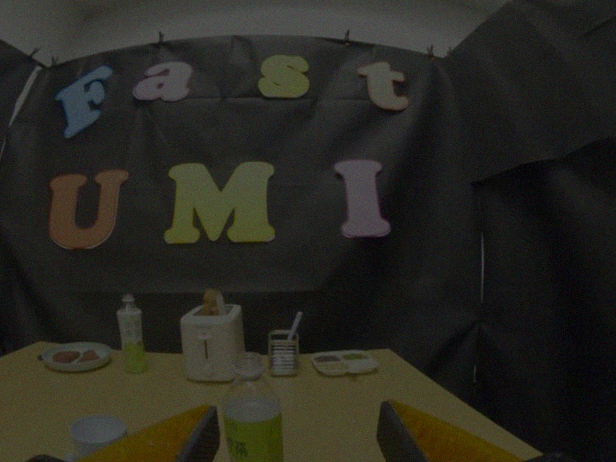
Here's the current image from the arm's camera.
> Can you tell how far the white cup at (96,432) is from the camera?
roughly 24.7 centimetres
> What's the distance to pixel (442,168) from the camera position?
roughly 108.6 centimetres
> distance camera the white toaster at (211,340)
roughly 63.4 centimetres
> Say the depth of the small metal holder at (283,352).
roughly 72.0 centimetres
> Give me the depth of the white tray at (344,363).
roughly 72.0 centimetres
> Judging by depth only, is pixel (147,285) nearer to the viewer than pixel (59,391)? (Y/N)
N
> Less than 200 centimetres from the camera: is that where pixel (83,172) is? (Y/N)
Y
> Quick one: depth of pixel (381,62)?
roughly 117.9 centimetres
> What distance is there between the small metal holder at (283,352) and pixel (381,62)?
roughly 130.6 centimetres
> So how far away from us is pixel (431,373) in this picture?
roughly 96.2 centimetres
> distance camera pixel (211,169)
roughly 105.2 centimetres
